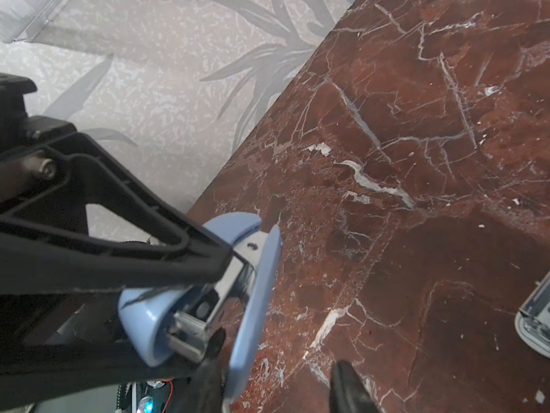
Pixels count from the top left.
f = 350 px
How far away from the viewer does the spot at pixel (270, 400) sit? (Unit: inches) approx. 11.6 in
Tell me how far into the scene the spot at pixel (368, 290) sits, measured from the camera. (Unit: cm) approx. 28.1 cm
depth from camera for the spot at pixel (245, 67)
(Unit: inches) approx. 25.1 in
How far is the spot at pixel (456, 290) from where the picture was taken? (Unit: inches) approx. 9.2 in
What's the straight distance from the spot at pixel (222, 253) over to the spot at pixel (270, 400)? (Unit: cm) approx. 23.3 cm
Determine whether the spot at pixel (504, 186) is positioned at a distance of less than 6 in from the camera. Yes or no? no
